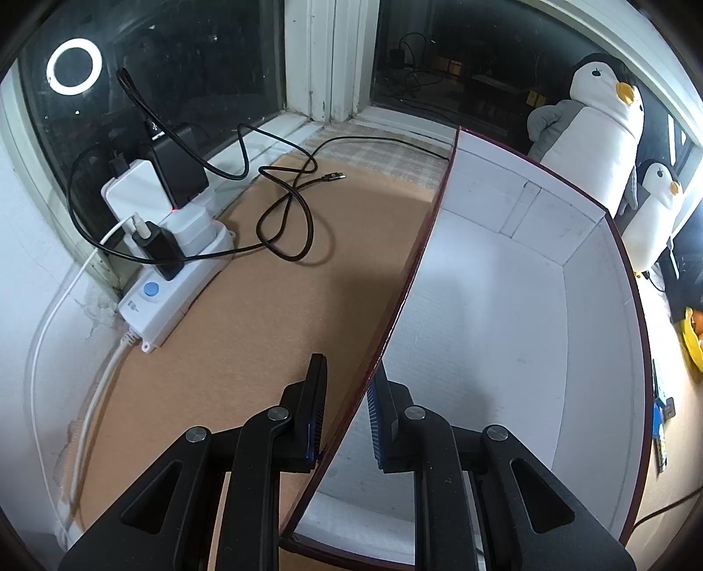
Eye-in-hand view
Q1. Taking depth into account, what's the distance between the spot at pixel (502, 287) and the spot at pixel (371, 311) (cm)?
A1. 13.6 centimetres

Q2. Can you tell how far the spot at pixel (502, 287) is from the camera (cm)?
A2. 23.2 centimetres

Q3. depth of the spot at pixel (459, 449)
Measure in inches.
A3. 2.6 inches

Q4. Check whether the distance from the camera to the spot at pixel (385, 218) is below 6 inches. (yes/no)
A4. no

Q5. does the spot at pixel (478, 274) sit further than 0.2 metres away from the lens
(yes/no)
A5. yes

